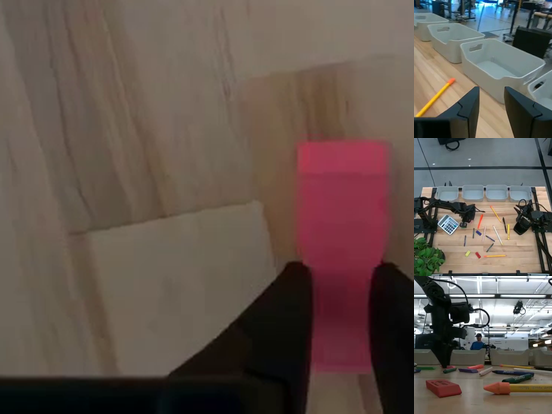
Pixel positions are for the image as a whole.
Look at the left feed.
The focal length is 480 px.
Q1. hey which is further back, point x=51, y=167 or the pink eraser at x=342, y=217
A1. Point x=51, y=167.

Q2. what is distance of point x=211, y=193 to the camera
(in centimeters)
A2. 11.0 centimeters.

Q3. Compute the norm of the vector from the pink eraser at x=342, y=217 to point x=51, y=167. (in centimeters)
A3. 6.6 centimeters.

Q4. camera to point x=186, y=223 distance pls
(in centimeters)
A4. 11.2 centimeters.

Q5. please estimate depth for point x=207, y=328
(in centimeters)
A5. 11.5 centimeters.

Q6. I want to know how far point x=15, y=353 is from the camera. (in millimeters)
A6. 127 millimeters.

